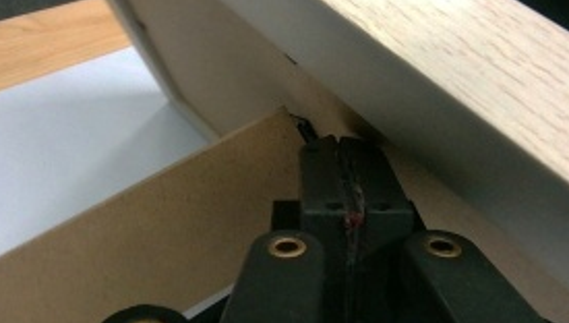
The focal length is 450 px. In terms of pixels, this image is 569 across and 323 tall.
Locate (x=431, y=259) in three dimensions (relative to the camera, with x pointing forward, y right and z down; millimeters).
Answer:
(69, 23, 15)

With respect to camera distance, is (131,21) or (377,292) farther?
(131,21)

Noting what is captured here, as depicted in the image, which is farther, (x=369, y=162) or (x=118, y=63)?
(x=118, y=63)

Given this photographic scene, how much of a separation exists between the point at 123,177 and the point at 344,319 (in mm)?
205

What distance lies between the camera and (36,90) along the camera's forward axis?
293 millimetres

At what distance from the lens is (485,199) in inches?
3.81

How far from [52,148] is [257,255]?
0.775 ft

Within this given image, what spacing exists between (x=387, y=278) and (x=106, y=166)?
0.219 m

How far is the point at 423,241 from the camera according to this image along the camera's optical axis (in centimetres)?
7.4

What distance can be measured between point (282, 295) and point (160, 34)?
0.630 feet

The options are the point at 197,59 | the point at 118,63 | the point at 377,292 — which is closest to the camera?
the point at 377,292

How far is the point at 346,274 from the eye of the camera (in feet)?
0.274

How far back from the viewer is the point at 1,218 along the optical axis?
23.2 cm

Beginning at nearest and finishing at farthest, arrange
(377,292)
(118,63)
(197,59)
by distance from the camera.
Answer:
(377,292) → (197,59) → (118,63)

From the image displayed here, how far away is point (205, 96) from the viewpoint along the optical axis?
245 millimetres

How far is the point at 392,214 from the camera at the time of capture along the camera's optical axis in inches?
3.14

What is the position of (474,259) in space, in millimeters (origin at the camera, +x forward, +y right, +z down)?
(69, 30, 15)

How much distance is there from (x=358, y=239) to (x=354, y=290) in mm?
10

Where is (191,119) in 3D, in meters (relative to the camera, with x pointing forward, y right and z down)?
(0.292, -0.060, -0.027)

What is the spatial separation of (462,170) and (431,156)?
0.012 meters

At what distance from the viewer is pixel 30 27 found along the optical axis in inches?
14.16

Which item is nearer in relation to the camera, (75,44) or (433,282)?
(433,282)

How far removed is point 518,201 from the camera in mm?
88
